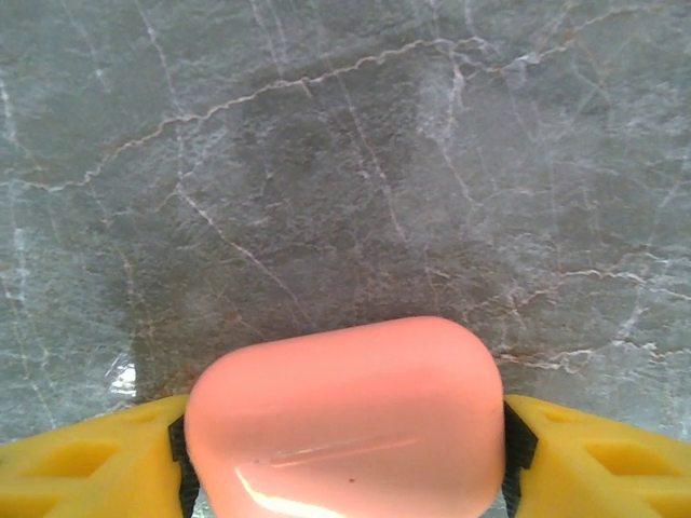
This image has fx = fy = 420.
Estimate the distance between the camera and the point at (91, 113). I need it in millimeters.
75 mm.
What's the camera depth reading for the point at (651, 112) (millimeters)?
78 mm.
Along the viewing direction, how far away is the point at (637, 435) (millimeters)?
70 mm.
